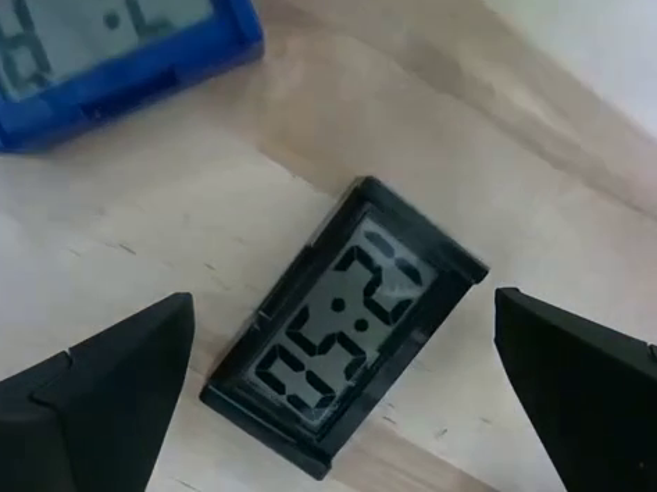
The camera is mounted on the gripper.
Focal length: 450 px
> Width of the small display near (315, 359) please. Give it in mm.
22mm
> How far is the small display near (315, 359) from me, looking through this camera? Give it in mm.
104mm
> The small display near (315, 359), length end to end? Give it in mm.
46mm
